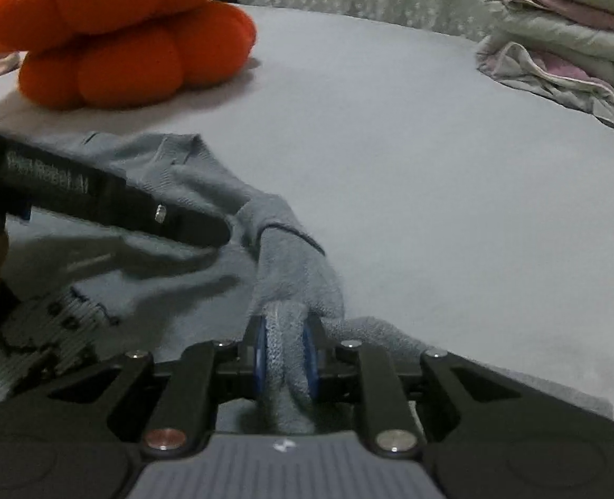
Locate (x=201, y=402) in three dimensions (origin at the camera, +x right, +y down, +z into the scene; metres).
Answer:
(-0.020, 0.030, 0.070)

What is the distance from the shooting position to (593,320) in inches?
7.37

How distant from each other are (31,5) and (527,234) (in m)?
0.50

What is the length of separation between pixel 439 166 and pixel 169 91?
0.30 metres

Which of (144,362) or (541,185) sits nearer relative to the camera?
(144,362)

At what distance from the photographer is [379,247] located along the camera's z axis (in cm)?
23.0

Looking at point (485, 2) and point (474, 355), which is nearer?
point (474, 355)

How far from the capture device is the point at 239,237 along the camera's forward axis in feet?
0.70

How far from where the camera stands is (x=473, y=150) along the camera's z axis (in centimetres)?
35.1

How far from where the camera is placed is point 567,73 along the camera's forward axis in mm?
530

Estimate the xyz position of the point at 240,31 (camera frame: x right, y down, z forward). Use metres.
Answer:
(-0.083, -0.281, 0.447)

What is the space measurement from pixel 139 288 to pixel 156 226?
0.141 feet

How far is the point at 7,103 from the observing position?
1.475 feet

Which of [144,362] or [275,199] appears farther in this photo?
[275,199]

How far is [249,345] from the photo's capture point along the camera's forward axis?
0.353 feet

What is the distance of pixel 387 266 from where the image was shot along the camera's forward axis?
21.8 centimetres

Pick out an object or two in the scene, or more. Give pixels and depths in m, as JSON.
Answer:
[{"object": "rolled quilt", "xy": [595, 55], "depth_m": 0.483}, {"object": "bed", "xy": [436, 176], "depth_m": 0.306}, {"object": "orange cushion", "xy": [119, 34], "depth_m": 0.362}]

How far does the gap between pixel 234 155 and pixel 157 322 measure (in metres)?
0.19
